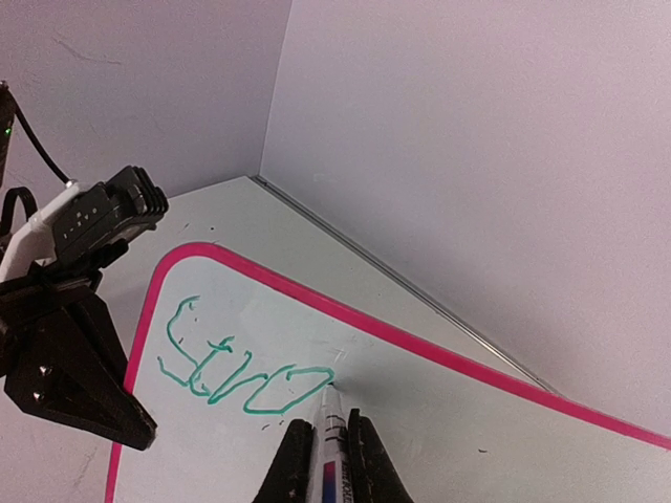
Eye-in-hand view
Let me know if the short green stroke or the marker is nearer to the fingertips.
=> marker
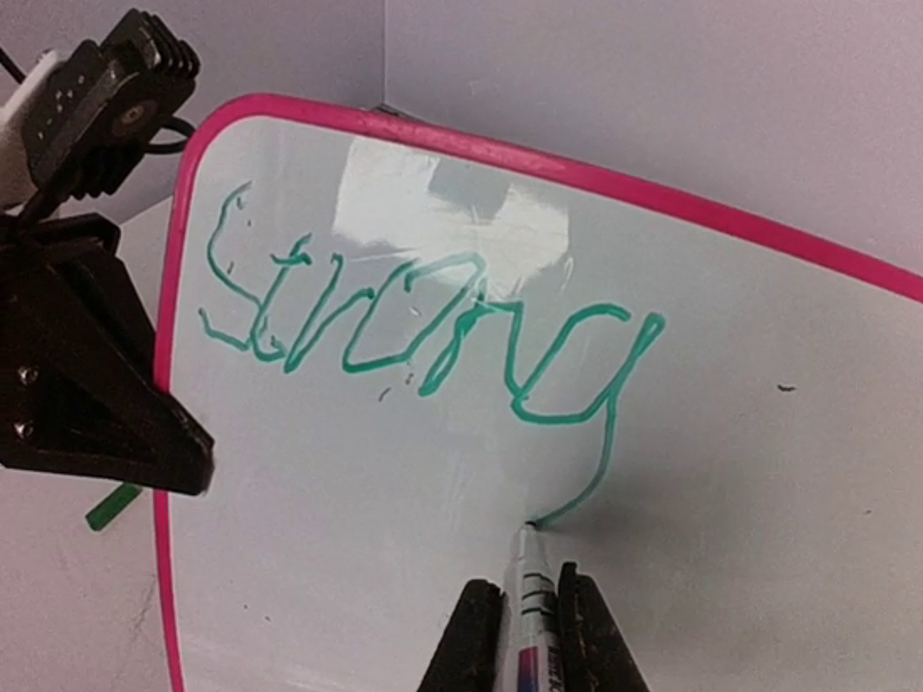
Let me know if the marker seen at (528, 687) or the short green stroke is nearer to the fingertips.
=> marker
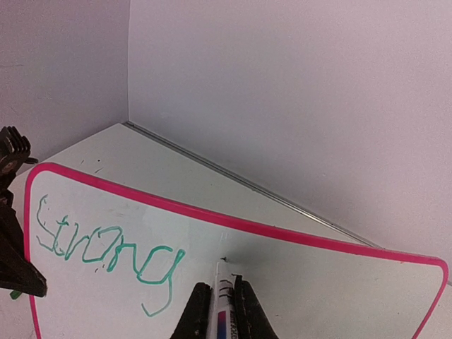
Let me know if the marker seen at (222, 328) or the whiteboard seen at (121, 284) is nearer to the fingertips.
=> marker
